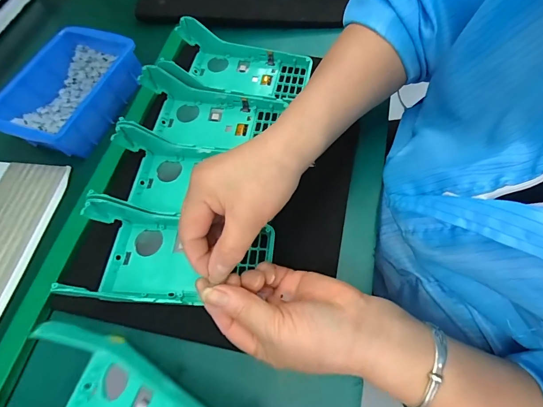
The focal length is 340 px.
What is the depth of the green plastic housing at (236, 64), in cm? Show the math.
Edges: (175, 30), (310, 75)
Real size ~ 17.3 cm
Size in the image = sqrt((310 - 175)**2 + (75 - 30)**2) = 142 px
Depth = focal length * real size / size in the image = 340 * 17.3 / 142 = 41.4 cm
